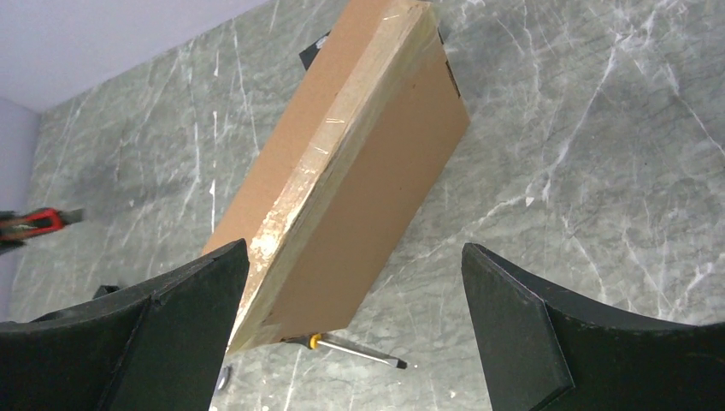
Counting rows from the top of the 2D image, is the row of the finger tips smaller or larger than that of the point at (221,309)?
smaller

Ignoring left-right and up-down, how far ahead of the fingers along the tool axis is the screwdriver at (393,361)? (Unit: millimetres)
37 mm

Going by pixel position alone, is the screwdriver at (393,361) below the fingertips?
yes

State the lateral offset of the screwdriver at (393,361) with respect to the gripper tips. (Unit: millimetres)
right 30 mm

